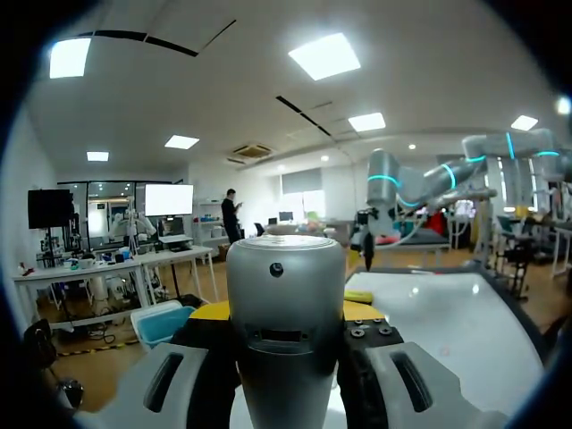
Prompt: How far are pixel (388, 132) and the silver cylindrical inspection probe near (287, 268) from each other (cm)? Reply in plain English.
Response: Pixel (388, 132) and the silver cylindrical inspection probe near (287, 268) are 424.0cm apart.

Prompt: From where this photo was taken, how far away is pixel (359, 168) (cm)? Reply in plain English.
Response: The z-distance from the camera to pixel (359, 168) is 470.3cm.

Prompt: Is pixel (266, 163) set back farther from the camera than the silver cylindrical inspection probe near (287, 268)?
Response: Yes.

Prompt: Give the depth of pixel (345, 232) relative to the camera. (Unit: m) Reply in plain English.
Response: Pixel (345, 232) has a depth from the camera of 5.026m.

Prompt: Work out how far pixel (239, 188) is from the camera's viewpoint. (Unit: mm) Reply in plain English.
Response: From the lens, pixel (239, 188) is about 5438mm away.

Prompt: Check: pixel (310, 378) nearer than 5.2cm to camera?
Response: No.

